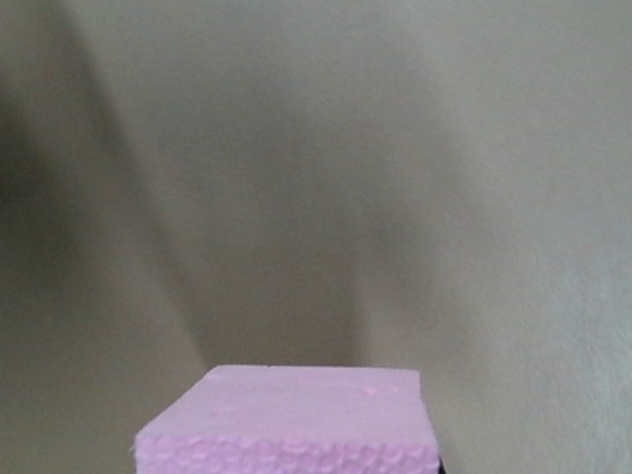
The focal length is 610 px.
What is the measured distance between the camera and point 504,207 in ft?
0.77

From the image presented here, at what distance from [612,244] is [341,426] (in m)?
0.15

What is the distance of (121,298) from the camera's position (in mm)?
274

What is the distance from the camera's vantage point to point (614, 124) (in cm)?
22.4

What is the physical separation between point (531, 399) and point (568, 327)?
0.105 ft

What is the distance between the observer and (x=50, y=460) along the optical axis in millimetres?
286

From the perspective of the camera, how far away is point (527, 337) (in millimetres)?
233

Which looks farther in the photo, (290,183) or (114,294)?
(114,294)

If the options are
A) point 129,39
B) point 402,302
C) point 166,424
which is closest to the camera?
point 166,424

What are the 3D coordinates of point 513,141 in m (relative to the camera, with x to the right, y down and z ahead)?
(0.077, -0.037, 0.233)

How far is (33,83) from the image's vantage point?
281 millimetres

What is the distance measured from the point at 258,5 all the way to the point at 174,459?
0.20 m

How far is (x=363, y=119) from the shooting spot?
0.25m

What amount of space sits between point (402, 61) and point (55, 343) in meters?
0.20

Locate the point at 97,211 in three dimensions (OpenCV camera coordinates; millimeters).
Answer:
(-98, -11, 275)

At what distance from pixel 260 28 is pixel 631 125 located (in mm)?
152

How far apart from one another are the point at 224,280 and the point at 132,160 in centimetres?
6.8

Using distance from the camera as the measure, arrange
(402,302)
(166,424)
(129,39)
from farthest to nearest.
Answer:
(129,39) → (402,302) → (166,424)

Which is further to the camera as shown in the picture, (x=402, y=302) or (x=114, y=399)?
(x=114, y=399)

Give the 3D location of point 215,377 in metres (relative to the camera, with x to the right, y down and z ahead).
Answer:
(-0.026, 0.037, 0.159)

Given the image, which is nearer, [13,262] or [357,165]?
[357,165]

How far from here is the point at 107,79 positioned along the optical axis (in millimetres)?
272

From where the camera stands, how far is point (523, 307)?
0.764 ft
